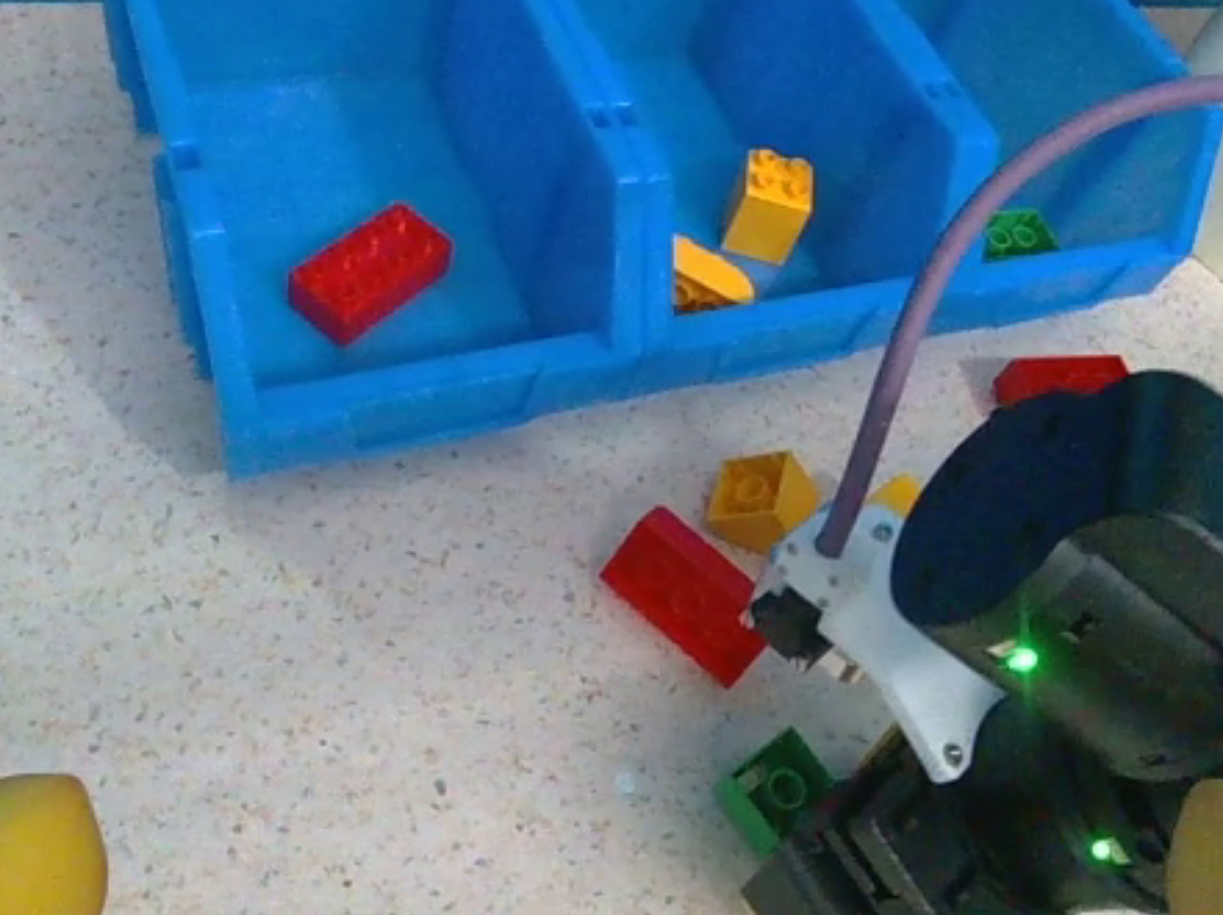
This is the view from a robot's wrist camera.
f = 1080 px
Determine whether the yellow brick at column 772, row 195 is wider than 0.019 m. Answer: yes
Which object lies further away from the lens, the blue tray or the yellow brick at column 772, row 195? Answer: yellow brick
